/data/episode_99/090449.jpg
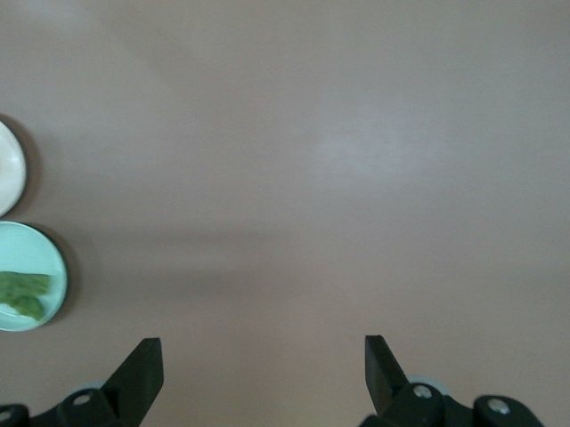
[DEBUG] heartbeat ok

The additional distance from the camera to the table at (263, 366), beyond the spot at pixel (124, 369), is 51.1 centimetres.
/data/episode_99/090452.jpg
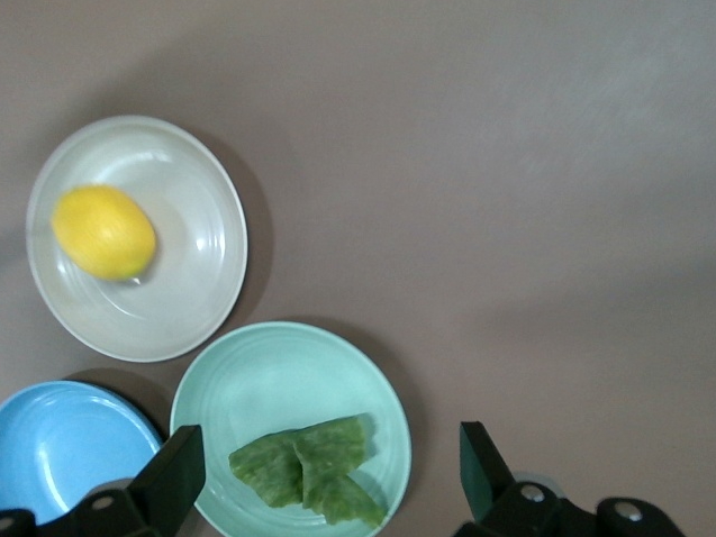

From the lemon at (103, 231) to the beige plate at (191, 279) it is 7.3 centimetres.
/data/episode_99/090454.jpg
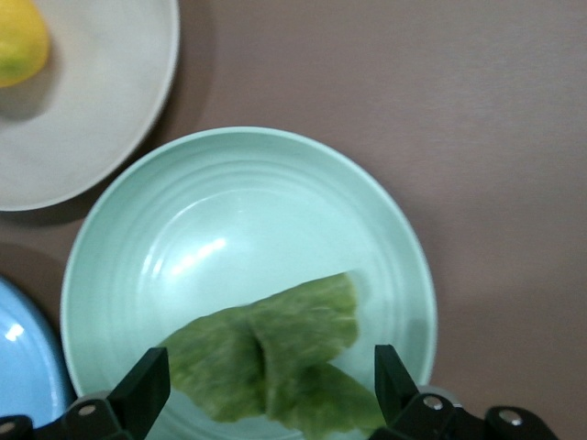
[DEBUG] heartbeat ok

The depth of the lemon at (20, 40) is 18.8 centimetres.
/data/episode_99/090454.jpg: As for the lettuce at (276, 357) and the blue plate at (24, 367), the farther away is the blue plate.
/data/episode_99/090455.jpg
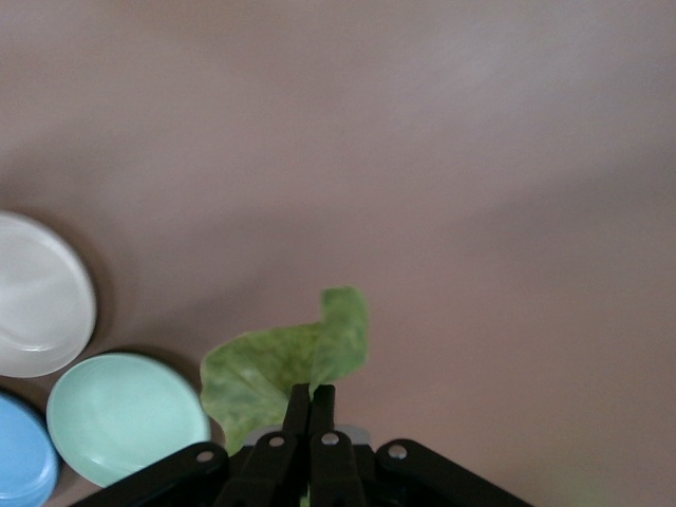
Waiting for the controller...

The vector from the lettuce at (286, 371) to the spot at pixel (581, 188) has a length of 39.2 centimetres.
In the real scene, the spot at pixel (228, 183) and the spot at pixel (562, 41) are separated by 36.2 centimetres, point to point.
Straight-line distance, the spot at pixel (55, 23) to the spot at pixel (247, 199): 25.5 centimetres.
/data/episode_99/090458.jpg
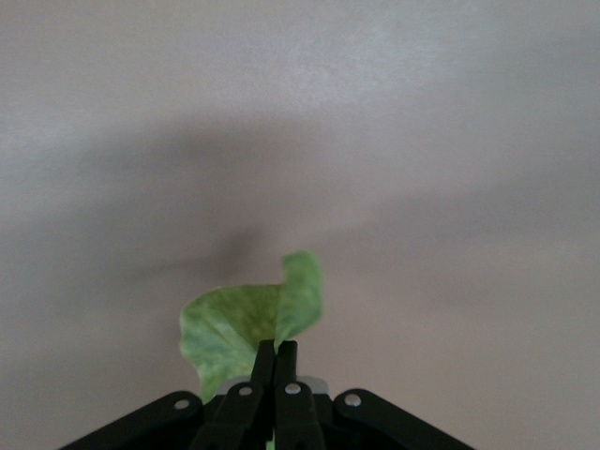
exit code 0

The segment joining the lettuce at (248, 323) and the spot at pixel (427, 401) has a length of 24.9 centimetres.
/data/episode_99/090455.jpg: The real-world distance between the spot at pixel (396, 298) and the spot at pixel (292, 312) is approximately 12.1 centimetres.
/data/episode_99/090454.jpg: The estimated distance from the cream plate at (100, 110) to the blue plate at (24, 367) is 15.9 centimetres.
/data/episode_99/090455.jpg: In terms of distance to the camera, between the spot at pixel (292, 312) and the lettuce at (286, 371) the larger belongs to the spot at pixel (292, 312).
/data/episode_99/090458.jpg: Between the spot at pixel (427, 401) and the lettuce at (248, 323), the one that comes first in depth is the lettuce at (248, 323).
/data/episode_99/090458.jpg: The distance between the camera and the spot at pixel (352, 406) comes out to 10.6 centimetres.
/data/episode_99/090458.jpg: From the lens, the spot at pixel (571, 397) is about 34.3 centimetres away.
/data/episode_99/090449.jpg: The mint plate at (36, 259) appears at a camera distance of 61.6 centimetres.
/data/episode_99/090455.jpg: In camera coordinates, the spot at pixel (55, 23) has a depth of 40.6 centimetres.
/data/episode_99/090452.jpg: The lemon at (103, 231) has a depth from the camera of 31.9 centimetres.
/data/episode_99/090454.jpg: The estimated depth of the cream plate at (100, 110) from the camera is 21.1 centimetres.
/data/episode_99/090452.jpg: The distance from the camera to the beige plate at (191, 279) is 35.7 centimetres.
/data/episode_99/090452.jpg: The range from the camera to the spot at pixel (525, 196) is 31.7 centimetres.
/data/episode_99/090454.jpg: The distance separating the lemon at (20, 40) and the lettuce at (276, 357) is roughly 21.4 centimetres.
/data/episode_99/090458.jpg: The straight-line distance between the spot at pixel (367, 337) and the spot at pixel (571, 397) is 21.3 centimetres.
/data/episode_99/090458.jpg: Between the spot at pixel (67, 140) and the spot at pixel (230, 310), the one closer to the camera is the spot at pixel (230, 310).
